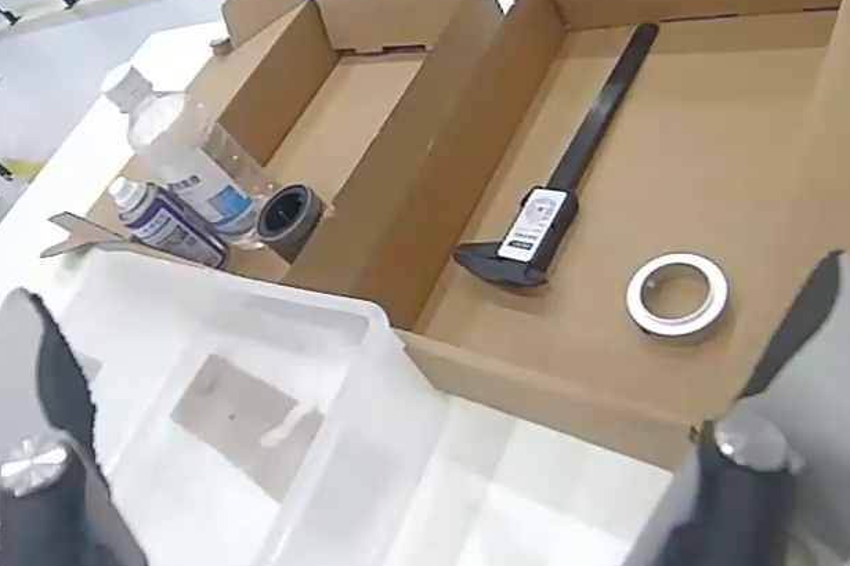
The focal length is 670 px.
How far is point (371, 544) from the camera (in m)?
0.35
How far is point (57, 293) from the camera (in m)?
0.74
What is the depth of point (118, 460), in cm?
52.2
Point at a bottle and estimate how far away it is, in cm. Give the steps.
Pixel: (201, 164)
Opposite edges: (160, 181), (218, 123)
Apparent span = √((218 − 160)² + (181 − 123)²) = 82 px
Real span ≈ 6.3 cm
Depth = focal length × real span ÷ apparent span = 670 × 6.3 ÷ 82 = 51.5 cm
